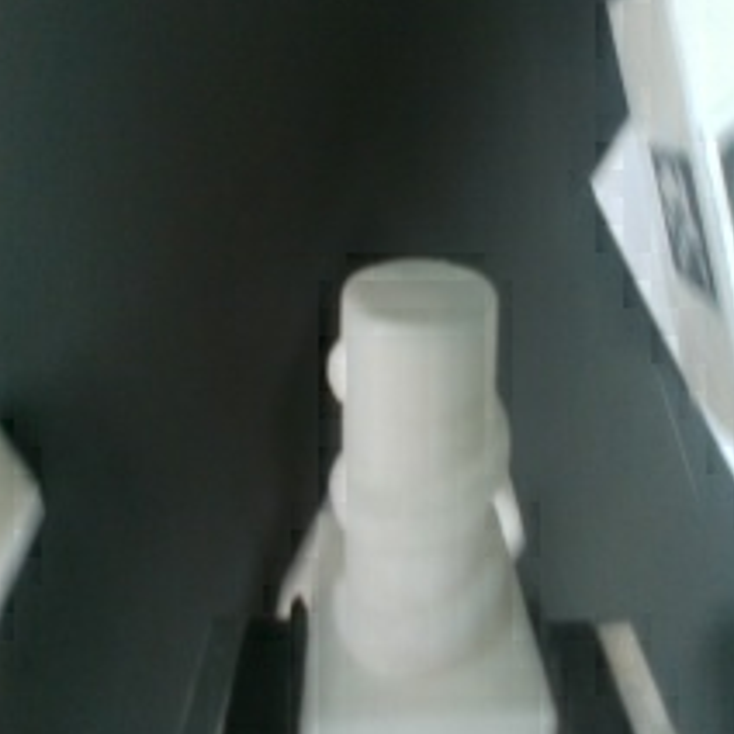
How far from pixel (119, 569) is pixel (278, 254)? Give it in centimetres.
7.4 centimetres
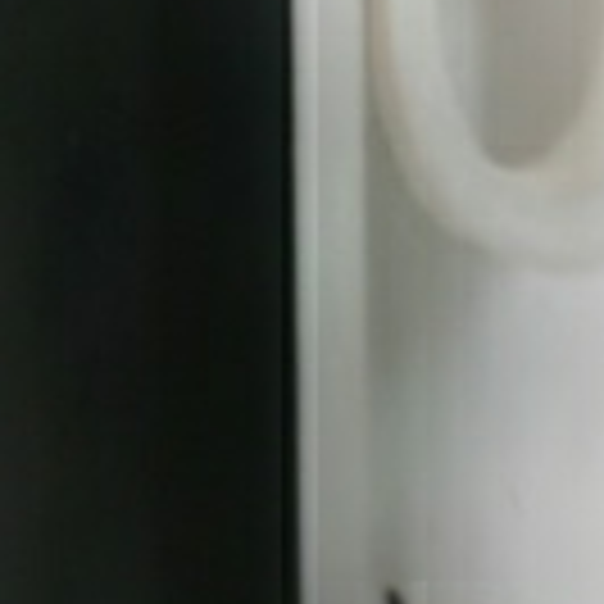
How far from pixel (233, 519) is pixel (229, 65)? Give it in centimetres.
3.8 centimetres
